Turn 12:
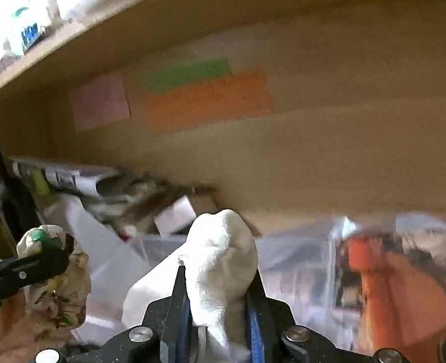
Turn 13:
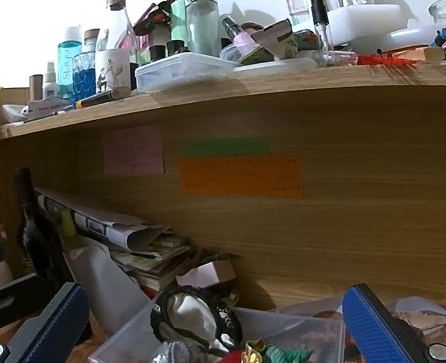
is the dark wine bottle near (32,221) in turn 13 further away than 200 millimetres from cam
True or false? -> True.
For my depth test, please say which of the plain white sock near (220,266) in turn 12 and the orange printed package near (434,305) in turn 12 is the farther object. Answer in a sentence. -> Between the plain white sock near (220,266) in turn 12 and the orange printed package near (434,305) in turn 12, the more distant from the lens is the orange printed package.
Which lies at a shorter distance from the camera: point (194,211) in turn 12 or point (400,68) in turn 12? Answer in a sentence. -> Comparing how far point (194,211) in turn 12 and point (400,68) in turn 12 are from the camera, the nearer is point (400,68) in turn 12.
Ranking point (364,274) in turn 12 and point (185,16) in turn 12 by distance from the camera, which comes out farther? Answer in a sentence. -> Given point (364,274) in turn 12 and point (185,16) in turn 12, the farther one from the lens is point (364,274) in turn 12.
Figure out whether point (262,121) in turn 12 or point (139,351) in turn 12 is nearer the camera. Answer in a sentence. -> Of point (139,351) in turn 12 and point (262,121) in turn 12, the one in front from the camera's view is point (139,351) in turn 12.
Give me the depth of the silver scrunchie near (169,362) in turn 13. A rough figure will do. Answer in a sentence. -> As far as I can tell, the silver scrunchie near (169,362) in turn 13 is 292 millimetres from the camera.
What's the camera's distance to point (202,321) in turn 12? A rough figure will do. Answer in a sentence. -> The z-distance from the camera to point (202,321) in turn 12 is 87 millimetres.
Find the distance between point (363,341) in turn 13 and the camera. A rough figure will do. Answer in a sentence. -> In camera coordinates, point (363,341) in turn 13 has a depth of 79 millimetres.
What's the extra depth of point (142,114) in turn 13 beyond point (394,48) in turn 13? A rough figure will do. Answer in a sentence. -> The camera's distance to point (142,114) in turn 13 is greater than its distance to point (394,48) in turn 13 by 81 millimetres.
